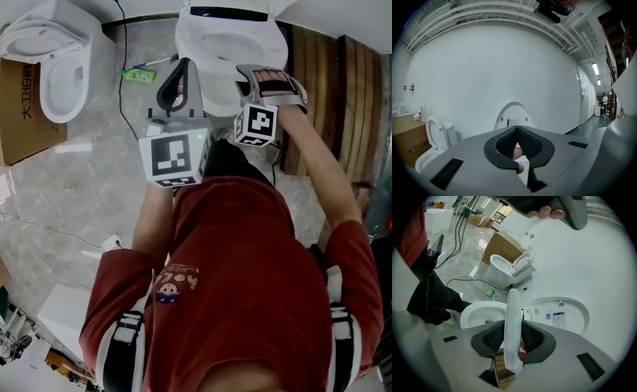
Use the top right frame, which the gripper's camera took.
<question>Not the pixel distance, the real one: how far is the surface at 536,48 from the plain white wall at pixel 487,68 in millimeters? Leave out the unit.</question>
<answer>928</answer>
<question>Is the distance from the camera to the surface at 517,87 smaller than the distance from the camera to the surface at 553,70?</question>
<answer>Yes</answer>
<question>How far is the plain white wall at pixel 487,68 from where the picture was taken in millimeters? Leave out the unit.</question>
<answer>627</answer>
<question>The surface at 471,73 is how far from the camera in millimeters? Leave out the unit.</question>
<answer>577</answer>
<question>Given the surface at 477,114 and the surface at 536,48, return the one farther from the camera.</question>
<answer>surface at 536,48</answer>
